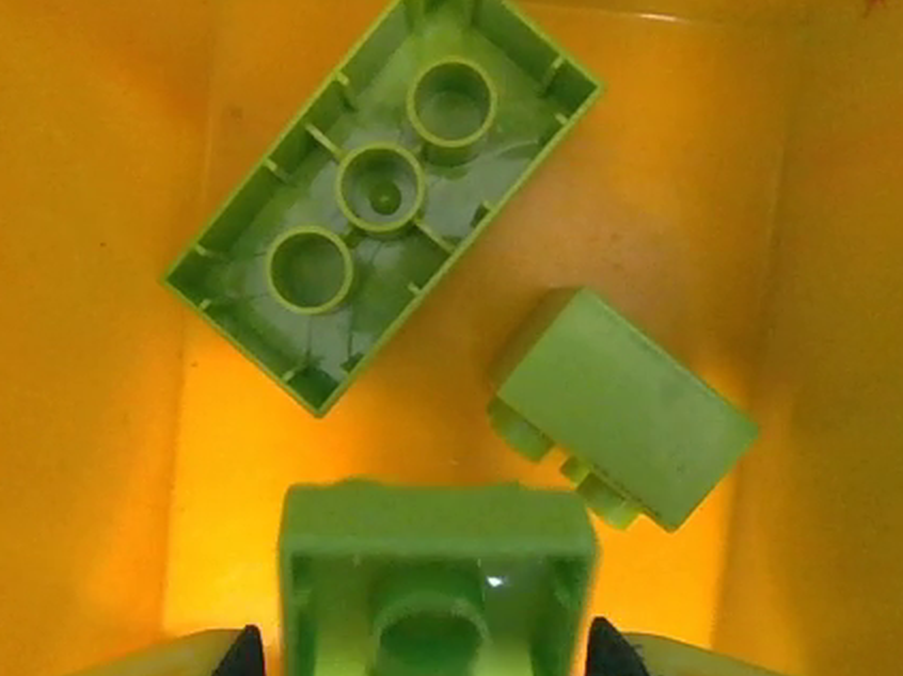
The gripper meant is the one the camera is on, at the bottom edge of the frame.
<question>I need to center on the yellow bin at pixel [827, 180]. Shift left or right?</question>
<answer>Right</answer>
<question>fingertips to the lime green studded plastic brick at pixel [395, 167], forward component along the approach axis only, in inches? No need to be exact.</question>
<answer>2 in</answer>
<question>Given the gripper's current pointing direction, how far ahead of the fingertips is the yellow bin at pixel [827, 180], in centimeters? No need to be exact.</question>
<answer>5 cm</answer>
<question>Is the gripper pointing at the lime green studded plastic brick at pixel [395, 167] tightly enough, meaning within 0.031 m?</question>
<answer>No</answer>
